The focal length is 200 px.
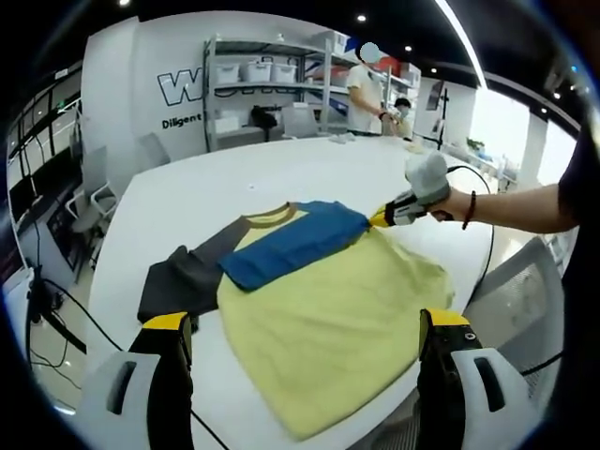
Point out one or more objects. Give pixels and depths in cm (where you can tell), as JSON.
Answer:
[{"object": "white table", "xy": [187, 197], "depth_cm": 51.8}, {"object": "grey chair", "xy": [516, 291]}, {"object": "yellow T-shirt", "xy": [328, 309], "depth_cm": 25.4}, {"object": "black cable", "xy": [492, 246]}]

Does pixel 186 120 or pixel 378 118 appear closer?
pixel 378 118

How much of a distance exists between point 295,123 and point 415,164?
2.20 m

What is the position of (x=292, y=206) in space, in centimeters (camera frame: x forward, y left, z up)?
(47.1, 3.0, 4.3)

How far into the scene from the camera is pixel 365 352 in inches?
7.86

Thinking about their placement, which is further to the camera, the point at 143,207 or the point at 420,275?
the point at 143,207

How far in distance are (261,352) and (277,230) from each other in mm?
240

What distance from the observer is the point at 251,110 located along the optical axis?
217.5cm

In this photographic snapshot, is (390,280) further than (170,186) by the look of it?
No

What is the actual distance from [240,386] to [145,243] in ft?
1.20

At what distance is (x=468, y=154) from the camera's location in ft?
7.66

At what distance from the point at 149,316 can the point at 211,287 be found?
0.11 meters

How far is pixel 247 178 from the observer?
2.072 feet

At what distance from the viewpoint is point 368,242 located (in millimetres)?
374

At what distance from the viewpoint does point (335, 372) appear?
17.9 cm

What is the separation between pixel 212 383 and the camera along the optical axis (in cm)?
15.4

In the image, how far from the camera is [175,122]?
1.86 meters

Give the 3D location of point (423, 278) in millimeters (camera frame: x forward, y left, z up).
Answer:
(291, -205, -94)
